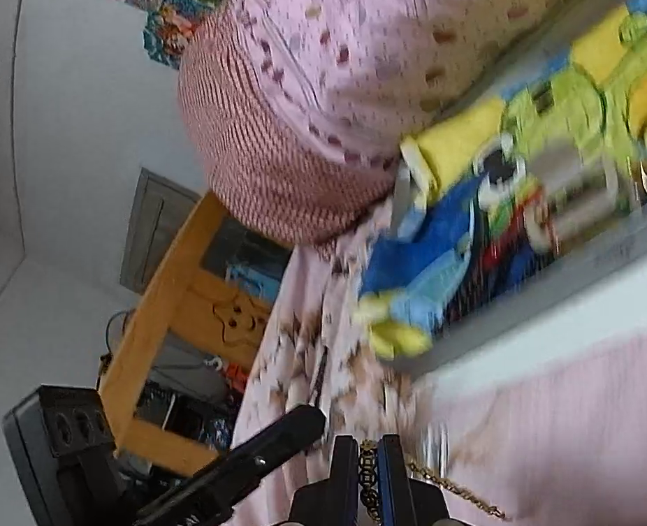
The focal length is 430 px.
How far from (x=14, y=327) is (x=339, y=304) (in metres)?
2.243

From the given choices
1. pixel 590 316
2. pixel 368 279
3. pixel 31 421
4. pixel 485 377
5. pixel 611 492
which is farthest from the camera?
pixel 368 279

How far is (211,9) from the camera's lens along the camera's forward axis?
101.9cm

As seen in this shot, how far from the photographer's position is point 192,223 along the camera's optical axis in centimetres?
70.0

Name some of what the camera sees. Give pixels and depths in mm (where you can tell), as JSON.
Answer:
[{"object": "box", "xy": [615, 261], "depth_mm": 166}, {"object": "gold chain", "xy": [458, 488]}]

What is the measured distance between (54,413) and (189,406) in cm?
197.2

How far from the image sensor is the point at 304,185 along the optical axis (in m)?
0.508

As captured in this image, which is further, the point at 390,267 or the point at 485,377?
the point at 390,267

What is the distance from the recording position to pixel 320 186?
506 millimetres

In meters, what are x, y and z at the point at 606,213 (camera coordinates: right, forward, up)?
(0.127, 0.165, 0.028)

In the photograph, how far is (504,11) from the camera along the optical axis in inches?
10.76

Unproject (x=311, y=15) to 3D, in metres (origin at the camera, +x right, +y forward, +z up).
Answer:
(-0.018, 0.388, 0.256)

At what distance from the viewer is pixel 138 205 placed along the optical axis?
168.3cm

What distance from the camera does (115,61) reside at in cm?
118.2

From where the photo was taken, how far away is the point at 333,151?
44.4 cm

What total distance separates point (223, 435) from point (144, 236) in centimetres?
100.2

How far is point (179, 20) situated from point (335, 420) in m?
1.181

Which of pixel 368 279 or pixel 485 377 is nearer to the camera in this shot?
pixel 485 377
